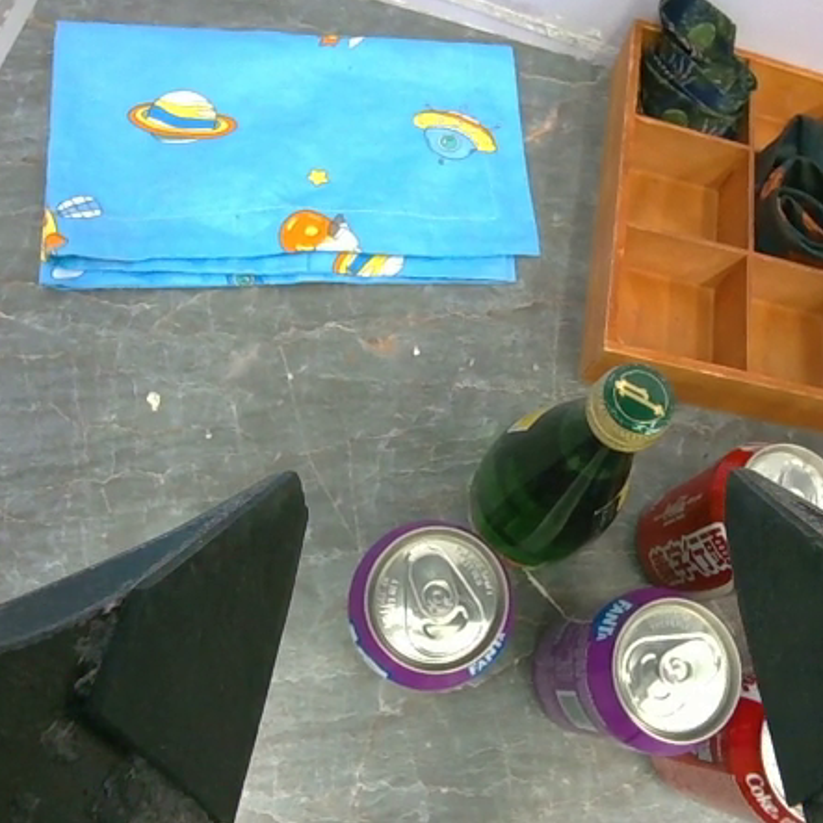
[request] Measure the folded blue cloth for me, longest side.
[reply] 0.283 meters
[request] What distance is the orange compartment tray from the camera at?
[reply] 0.470 meters
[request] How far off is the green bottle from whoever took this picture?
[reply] 0.281 meters
